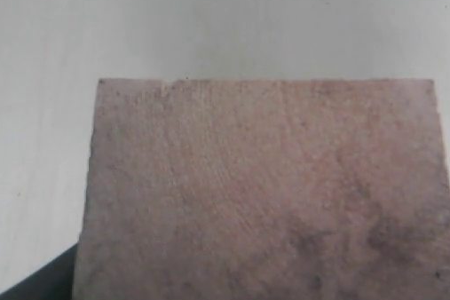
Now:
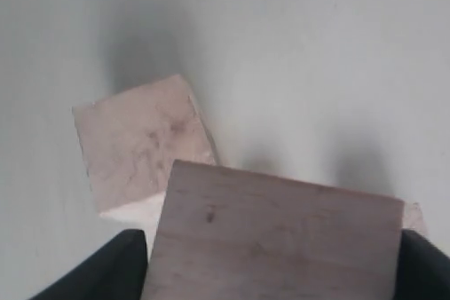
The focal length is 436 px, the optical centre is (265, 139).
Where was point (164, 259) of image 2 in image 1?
moved
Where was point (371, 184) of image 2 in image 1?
out of view
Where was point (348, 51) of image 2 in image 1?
out of view
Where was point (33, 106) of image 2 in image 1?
[23, 48]
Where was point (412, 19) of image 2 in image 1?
out of view
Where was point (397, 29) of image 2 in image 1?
out of view
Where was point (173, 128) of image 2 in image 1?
[378, 248]
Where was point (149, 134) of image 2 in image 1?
[300, 243]
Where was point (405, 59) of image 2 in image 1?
out of view
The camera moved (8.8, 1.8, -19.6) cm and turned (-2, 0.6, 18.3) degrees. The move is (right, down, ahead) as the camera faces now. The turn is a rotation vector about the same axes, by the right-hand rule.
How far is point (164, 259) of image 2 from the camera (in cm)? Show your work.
In image 1: it moved, so can't triangulate
Estimated depth ≈ 10.3 cm
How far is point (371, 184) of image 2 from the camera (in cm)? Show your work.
In image 1: out of view, so can't triangulate
Estimated depth ≈ 34.4 cm
